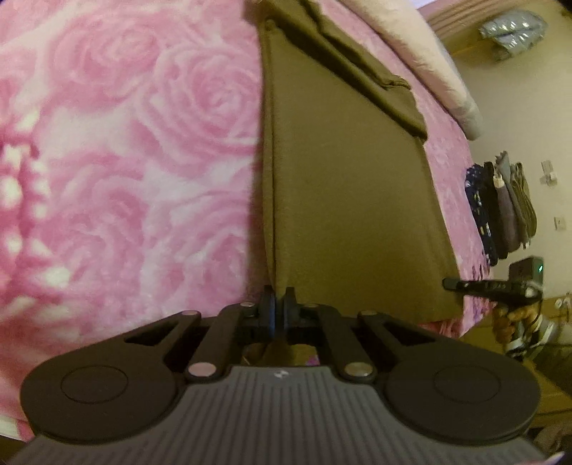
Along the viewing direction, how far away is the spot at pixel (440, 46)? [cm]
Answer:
About 81.5 cm.
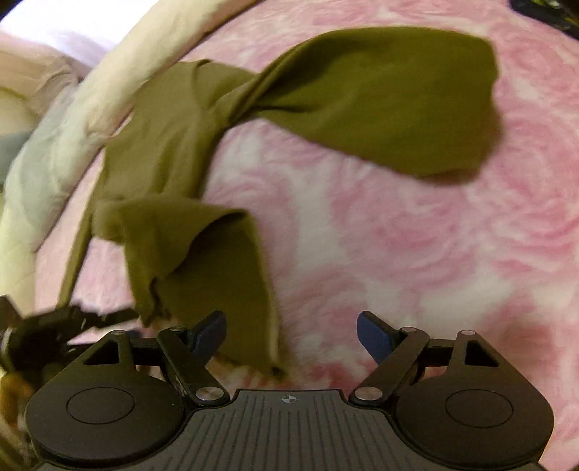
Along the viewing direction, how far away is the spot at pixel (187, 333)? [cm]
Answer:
About 9.3 cm.
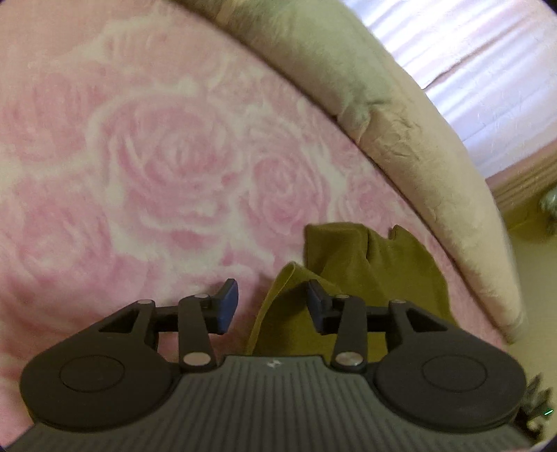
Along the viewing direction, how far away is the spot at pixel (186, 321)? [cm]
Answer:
About 8.2 cm.
